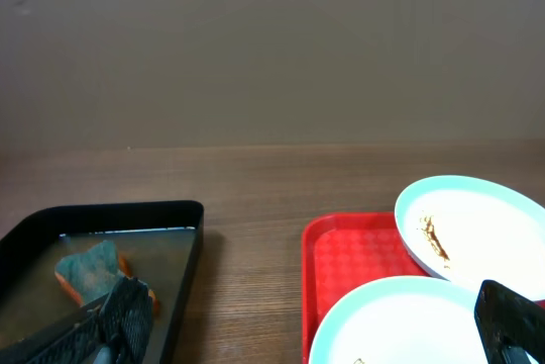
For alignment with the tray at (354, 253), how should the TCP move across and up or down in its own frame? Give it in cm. 4.5 right, then 15.4 down
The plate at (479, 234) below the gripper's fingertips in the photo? no
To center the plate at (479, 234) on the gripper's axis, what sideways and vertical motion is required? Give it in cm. 19.2 right, then 14.6 down
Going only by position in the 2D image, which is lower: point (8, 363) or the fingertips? point (8, 363)
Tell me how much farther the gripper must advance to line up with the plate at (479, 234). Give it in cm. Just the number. 24.2
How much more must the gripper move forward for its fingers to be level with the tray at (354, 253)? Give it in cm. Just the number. 21.7
